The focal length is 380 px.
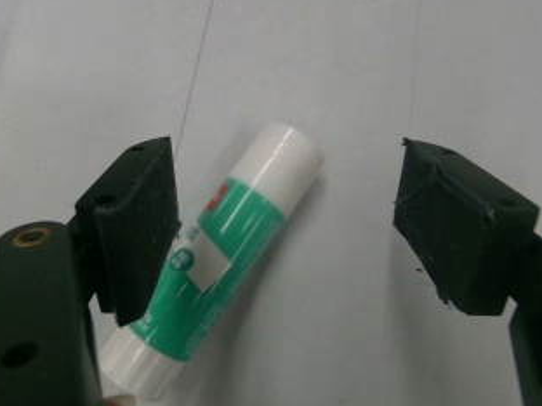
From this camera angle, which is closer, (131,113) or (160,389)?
(160,389)

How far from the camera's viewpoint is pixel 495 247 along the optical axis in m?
0.07

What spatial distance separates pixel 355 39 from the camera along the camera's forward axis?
0.16 m

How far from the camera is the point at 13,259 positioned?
63 mm

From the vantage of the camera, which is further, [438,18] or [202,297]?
[438,18]

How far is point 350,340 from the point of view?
0.13 meters

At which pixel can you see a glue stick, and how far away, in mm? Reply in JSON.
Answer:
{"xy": [211, 254], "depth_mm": 116}

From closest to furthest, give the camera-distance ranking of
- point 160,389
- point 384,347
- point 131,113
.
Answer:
point 160,389 → point 384,347 → point 131,113

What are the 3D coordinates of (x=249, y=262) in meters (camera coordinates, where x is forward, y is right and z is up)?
(0.122, -0.007, -0.019)

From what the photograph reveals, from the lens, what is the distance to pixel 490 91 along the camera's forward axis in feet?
0.52

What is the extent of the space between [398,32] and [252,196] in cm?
10.6

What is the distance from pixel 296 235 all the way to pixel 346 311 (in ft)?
0.11

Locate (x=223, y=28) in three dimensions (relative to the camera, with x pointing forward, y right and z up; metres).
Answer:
(0.164, -0.021, 0.077)

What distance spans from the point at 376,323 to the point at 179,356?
6.9 centimetres

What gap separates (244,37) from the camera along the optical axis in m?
0.16

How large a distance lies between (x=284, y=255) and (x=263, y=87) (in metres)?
0.07

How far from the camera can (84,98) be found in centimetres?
15.6

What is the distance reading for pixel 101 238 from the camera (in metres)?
0.07
